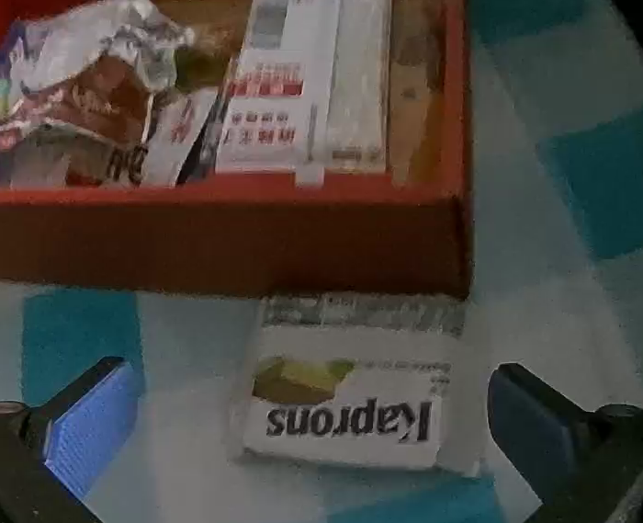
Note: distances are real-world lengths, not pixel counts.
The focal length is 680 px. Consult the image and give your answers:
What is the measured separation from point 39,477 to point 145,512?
162mm

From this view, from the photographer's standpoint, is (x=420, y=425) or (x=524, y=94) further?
(x=524, y=94)

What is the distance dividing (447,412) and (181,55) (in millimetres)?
189

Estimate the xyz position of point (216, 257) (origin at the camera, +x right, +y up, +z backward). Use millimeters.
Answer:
(-34, 1, -221)

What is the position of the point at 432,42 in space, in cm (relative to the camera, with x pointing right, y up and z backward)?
(4.3, 8.5, -25.6)

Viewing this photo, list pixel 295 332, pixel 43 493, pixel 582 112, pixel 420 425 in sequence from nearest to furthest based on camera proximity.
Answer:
pixel 43 493 < pixel 420 425 < pixel 295 332 < pixel 582 112

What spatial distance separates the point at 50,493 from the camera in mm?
72

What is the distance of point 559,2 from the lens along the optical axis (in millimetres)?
283

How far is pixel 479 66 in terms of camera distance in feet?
0.910

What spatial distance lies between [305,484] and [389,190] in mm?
102

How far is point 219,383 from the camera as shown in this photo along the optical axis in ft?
0.781

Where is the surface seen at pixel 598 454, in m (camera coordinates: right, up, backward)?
(0.035, -0.025, -0.080)

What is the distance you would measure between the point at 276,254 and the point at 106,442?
10.8 cm

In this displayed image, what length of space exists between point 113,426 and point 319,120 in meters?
0.144

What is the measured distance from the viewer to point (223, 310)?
0.824 feet

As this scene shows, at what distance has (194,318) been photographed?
25.2 centimetres

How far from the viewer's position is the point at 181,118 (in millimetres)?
271

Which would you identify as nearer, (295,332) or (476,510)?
(476,510)

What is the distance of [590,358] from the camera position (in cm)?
21.3

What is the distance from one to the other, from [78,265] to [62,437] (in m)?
0.161

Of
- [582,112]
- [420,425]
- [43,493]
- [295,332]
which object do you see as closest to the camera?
[43,493]

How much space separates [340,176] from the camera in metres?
0.223

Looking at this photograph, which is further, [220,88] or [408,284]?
[220,88]
